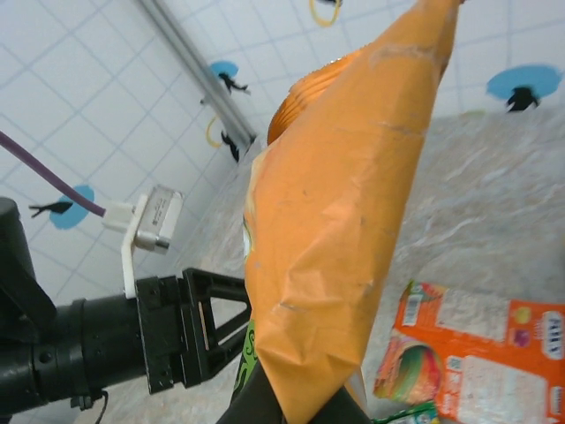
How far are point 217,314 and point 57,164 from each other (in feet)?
1.158

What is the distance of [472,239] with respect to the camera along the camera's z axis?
1.368 feet

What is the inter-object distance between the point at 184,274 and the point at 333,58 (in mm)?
511

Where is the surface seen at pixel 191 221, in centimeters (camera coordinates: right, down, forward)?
(-21.0, 1.9, 76.7)

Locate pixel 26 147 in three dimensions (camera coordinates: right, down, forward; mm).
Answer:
(-395, -98, 518)

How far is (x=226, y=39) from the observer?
657mm

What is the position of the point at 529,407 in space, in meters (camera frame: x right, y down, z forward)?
(0.202, 0.162, 0.284)

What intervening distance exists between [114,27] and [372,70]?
0.694 m

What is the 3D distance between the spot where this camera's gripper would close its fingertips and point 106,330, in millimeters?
160

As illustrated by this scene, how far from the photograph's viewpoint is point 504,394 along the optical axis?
0.294 metres

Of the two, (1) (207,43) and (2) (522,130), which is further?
(1) (207,43)

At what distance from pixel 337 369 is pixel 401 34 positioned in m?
0.065

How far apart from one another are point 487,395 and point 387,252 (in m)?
0.319

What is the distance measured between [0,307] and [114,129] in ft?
1.681

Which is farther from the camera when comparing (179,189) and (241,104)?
(241,104)

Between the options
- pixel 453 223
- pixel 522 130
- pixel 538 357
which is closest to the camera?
pixel 538 357

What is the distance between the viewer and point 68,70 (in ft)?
1.820

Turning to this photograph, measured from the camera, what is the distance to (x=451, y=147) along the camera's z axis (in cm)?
52.0

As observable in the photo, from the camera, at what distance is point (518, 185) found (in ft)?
1.417

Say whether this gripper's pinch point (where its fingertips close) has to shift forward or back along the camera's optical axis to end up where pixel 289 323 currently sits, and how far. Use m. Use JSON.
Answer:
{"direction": "back", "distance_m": 0.029}

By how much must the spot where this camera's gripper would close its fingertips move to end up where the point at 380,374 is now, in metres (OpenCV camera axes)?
(0.097, 0.133, 0.262)

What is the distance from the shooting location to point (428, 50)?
0.065 m

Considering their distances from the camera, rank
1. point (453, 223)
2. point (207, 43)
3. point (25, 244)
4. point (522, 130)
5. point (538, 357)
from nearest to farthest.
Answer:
point (25, 244), point (538, 357), point (453, 223), point (522, 130), point (207, 43)

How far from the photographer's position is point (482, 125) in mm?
518

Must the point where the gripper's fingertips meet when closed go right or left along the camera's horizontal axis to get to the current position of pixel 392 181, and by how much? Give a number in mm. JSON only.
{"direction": "right", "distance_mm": 18}

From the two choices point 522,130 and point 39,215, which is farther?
point 39,215

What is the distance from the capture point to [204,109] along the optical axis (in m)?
0.774
